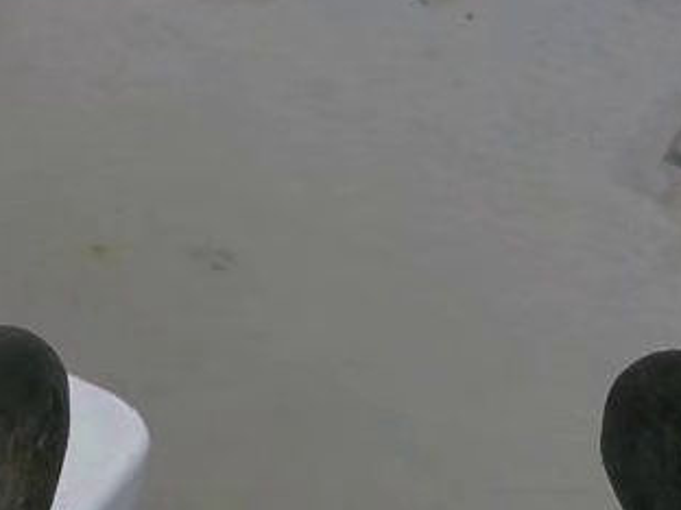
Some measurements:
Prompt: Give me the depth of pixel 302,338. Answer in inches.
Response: 20.8 in

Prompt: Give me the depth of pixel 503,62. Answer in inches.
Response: 18.3 in

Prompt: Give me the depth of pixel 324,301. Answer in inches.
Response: 20.4 in

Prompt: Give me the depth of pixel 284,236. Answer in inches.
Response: 20.1 in

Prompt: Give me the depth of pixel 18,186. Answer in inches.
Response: 21.0 in

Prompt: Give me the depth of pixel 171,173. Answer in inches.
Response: 20.2 in

